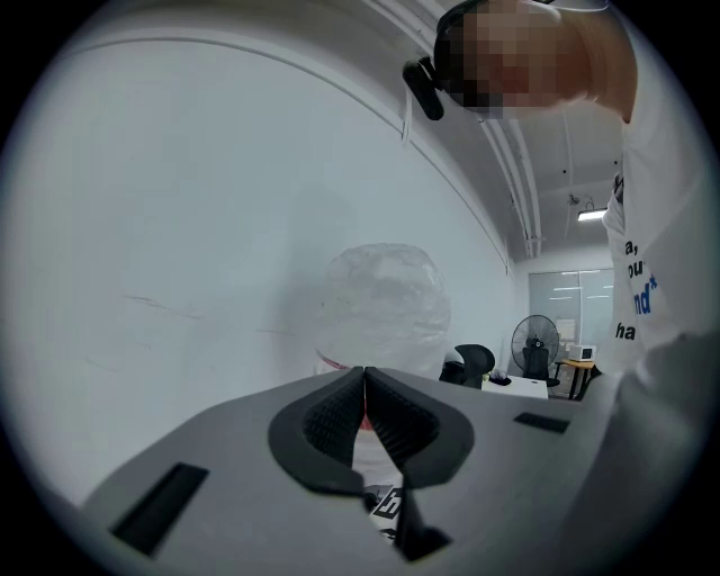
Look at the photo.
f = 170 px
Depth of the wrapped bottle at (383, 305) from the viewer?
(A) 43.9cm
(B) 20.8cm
(B) 20.8cm
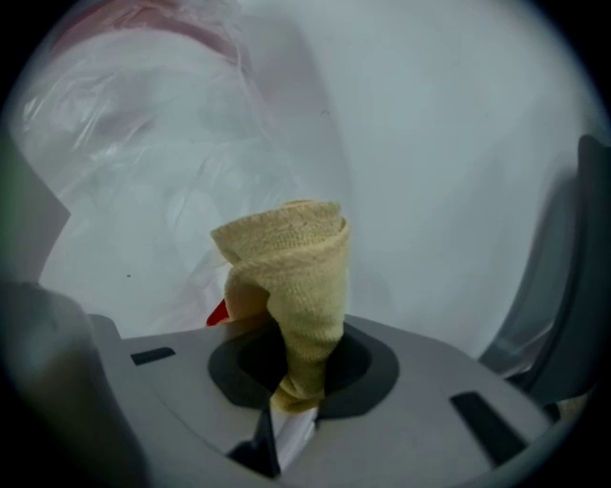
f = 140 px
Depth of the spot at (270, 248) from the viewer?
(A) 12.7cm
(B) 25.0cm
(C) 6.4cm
(C) 6.4cm
